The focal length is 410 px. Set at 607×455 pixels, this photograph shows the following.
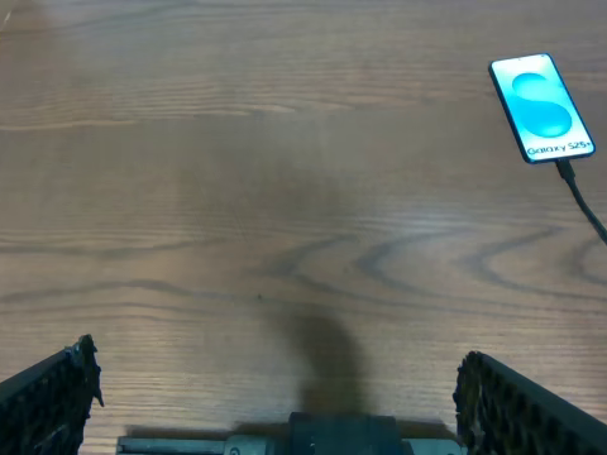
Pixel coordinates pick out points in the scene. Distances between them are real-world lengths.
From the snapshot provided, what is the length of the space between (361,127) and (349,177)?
7.6 cm

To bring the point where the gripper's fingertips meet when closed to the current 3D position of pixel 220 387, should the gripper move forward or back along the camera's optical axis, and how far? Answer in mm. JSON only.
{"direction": "forward", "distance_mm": 311}

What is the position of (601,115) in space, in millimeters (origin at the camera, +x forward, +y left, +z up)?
(507, -353, 133)

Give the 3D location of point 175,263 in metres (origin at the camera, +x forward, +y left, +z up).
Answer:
(0.464, 0.148, -0.041)

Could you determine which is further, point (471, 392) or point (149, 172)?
point (149, 172)

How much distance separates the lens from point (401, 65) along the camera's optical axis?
1.854 ft

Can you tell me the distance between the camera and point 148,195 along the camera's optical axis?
1.656 ft

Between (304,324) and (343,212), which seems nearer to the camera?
(304,324)

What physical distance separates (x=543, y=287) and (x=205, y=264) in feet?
1.161

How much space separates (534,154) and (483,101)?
95mm

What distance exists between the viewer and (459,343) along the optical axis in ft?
1.345

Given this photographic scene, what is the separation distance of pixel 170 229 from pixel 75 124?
23.6 cm

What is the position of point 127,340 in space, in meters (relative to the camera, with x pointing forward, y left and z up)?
(0.430, 0.191, -0.122)

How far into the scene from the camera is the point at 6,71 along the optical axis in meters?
0.621

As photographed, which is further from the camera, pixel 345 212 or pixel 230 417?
pixel 345 212

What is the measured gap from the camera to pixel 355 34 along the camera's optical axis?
0.597 metres

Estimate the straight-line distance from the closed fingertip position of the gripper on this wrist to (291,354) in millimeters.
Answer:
334

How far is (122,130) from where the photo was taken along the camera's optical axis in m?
0.552

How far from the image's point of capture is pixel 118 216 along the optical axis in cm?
49.4

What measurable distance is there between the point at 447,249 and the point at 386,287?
0.258ft

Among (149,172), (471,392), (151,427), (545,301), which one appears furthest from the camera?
(149,172)

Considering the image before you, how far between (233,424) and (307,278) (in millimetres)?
162

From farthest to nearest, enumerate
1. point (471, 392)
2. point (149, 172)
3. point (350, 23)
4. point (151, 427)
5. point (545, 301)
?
point (350, 23), point (149, 172), point (545, 301), point (151, 427), point (471, 392)

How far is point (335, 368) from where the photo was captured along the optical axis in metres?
0.407

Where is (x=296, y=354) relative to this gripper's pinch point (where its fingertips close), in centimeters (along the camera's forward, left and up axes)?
(32.0, 0.1, -9.4)

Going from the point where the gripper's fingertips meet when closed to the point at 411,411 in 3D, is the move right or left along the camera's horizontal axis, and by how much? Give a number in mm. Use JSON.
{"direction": "right", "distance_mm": 107}

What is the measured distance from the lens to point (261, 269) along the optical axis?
1.490 feet
